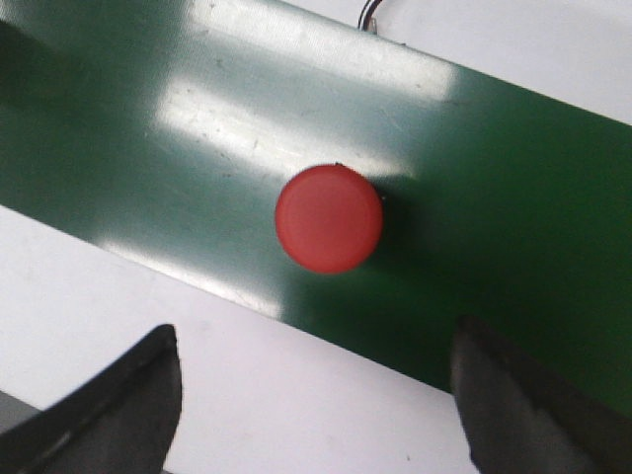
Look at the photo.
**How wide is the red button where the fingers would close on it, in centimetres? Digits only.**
3.6

